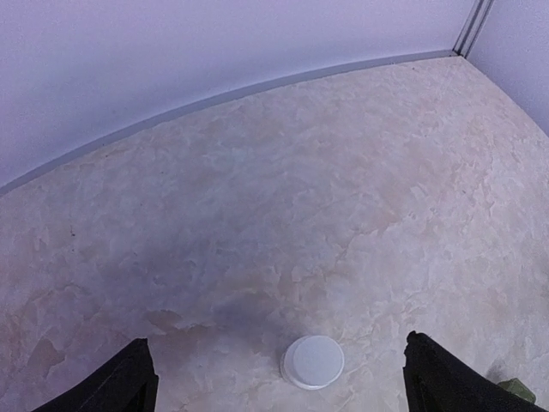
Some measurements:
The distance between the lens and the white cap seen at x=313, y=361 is 14.6 centimeters.
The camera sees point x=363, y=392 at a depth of 18.6 centimeters.
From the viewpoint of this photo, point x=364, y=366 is 19.7 centimeters away.
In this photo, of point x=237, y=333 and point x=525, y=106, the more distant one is point x=525, y=106.
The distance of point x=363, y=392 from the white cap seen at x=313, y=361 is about 8.0 centimeters.
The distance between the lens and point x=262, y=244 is 24.5 centimeters.
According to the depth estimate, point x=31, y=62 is 20.2 centimeters from the camera.
